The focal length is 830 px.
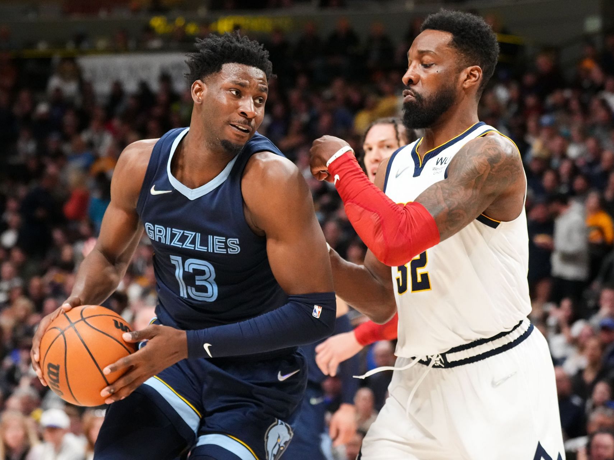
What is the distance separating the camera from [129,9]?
65.8 feet

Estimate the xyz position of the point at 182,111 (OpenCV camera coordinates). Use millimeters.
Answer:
(-2441, -2338, 16263)

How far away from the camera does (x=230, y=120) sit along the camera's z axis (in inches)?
135

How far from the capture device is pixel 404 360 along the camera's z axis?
3.81 meters

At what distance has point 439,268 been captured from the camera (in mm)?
3560

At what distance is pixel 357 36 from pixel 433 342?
14574 mm

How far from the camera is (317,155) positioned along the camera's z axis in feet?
12.1

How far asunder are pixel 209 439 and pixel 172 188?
1.05m

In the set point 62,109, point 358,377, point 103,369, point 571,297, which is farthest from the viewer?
point 62,109

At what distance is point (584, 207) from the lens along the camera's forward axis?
1042 cm

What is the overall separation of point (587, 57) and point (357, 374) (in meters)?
10.7

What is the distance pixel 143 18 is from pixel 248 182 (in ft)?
54.9

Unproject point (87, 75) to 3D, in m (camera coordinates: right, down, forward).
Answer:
(-4.76, -3.35, 17.98)

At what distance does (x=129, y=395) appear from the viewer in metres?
3.48

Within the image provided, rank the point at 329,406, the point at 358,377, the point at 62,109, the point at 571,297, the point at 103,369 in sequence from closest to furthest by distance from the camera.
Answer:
1. the point at 103,369
2. the point at 358,377
3. the point at 329,406
4. the point at 571,297
5. the point at 62,109

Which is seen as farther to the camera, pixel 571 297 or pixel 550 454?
pixel 571 297

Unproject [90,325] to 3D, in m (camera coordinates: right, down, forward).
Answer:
(-0.86, 0.38, 3.30)

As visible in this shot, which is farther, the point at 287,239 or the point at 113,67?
the point at 113,67

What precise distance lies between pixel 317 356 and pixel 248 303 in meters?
1.30

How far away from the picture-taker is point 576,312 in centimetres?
964

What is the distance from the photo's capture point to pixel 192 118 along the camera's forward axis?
3733 mm

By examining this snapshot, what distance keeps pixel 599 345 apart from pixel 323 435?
4052mm

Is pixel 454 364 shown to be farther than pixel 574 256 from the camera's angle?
No
